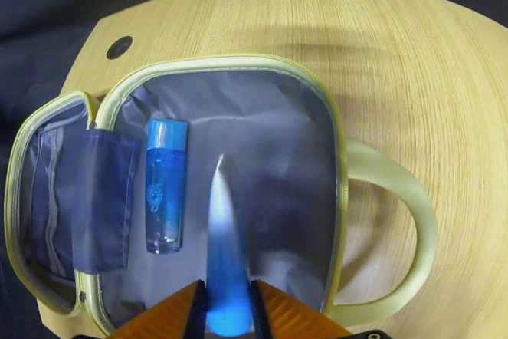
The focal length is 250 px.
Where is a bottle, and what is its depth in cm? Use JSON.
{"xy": [168, 130], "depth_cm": 23.5}
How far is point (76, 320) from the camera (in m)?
0.274
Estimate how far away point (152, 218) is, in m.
0.221
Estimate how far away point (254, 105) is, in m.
0.215
